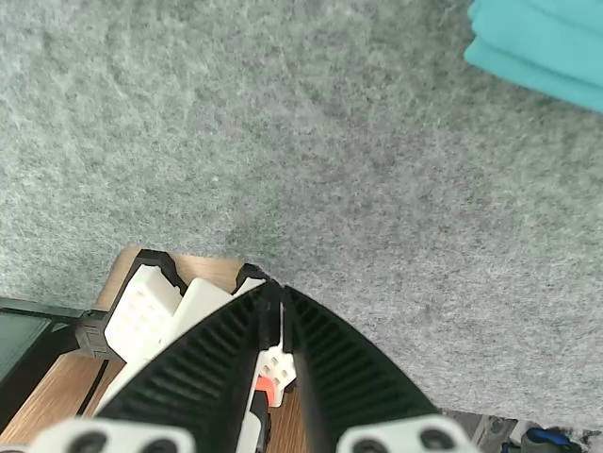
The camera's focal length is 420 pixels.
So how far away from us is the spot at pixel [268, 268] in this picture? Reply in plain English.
Depth: 20.8 cm.

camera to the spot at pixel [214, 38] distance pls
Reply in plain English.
Looks like 15.1 cm.

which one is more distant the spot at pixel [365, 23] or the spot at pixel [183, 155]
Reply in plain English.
That would be the spot at pixel [183, 155].

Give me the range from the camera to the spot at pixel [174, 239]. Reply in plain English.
That's 20.6 cm.

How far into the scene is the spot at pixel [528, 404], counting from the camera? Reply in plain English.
Maybe 23.7 cm.

